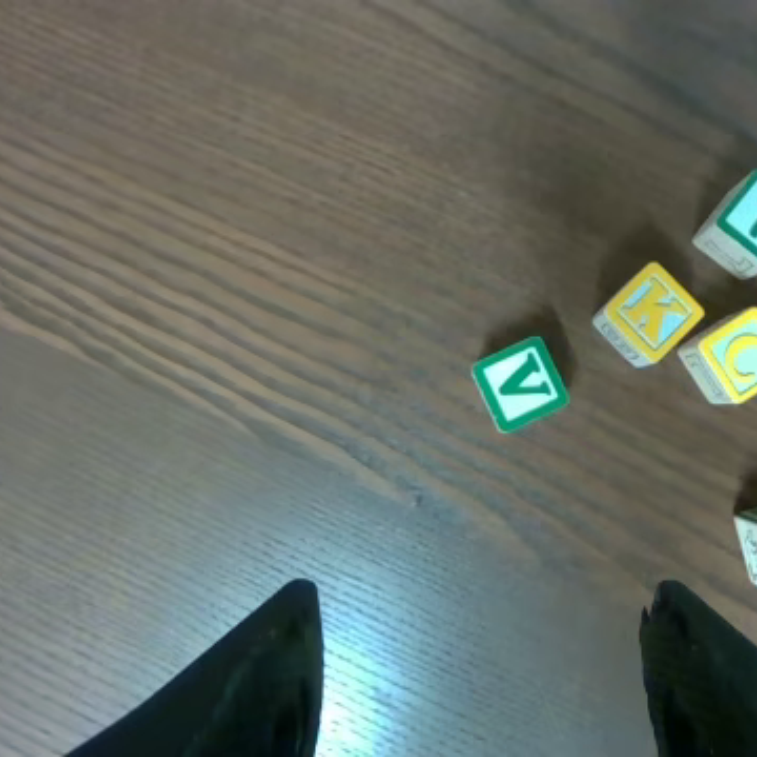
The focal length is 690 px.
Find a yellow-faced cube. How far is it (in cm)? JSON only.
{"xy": [737, 358], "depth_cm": 27.0}
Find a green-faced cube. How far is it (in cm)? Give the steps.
Position in the image: (518, 377)
Endpoints: (505, 350), (537, 419)
Size in the image = sqrt((537 - 505)**2 + (419 - 350)**2) = 76 px
Real size ~ 3.0 cm
Depth = focal length * real size / size in the image = 690 * 3.0 / 76 = 27.2 cm
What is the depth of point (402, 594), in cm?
29.5
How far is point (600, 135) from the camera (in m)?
0.31
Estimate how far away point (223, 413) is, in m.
0.30
